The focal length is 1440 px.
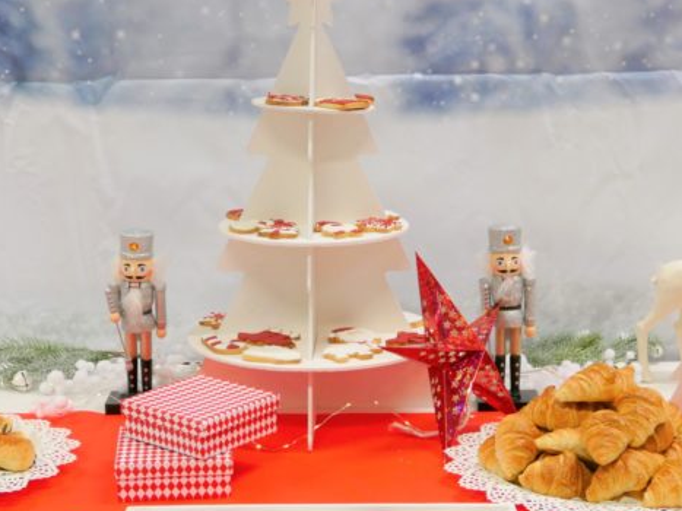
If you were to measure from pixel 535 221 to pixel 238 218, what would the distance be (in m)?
0.81

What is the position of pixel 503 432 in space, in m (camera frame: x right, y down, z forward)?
(0.23, 0.25, 2.03)

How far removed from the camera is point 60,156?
2.95m

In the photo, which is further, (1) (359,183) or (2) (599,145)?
(2) (599,145)

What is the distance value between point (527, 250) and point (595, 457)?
1.92 ft

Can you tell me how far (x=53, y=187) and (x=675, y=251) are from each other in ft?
4.26

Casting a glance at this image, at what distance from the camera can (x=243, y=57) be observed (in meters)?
2.89

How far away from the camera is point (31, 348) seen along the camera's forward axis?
270cm

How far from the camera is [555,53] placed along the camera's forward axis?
114 inches

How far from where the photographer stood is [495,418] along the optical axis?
236cm

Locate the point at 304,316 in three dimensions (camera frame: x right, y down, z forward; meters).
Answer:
(-0.06, 0.10, 2.41)

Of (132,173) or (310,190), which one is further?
(132,173)

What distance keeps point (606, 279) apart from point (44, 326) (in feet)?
3.91

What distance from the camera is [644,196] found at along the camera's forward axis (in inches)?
117

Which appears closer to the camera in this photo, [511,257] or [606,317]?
[511,257]

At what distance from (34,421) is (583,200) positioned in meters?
1.25

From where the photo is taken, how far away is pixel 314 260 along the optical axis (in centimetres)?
237

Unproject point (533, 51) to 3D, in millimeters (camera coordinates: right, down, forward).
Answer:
(387, -409, 2886)

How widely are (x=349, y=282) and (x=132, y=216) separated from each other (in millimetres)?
744

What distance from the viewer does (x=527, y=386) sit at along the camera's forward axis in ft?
8.41

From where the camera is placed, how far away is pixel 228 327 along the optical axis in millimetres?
2426
